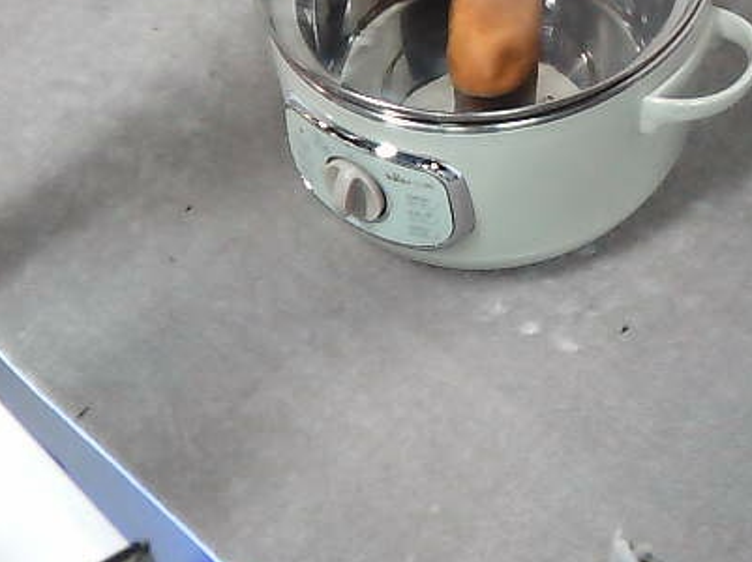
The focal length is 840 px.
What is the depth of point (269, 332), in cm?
52.3
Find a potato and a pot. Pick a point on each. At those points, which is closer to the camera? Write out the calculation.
Potato: at (496, 25), depth ≈ 47.1 cm
Pot: at (533, 178), depth ≈ 42.6 cm
Comparison: 42.6 < 47.1
Closer to the camera: pot
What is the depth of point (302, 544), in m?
0.46
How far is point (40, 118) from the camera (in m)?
0.63
